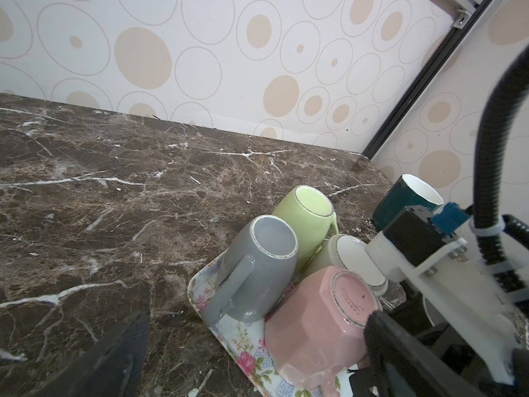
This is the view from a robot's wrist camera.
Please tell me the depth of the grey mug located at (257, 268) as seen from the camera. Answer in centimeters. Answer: Maybe 20.7 centimeters.
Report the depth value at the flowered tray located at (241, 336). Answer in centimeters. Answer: 24.6 centimeters or so.
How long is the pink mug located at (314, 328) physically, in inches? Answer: I'd guess 4.7 inches.
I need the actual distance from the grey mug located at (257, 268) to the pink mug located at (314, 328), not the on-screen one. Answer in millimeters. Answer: 67 millimeters or so.
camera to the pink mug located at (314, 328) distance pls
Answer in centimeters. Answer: Depth: 18.8 centimeters.
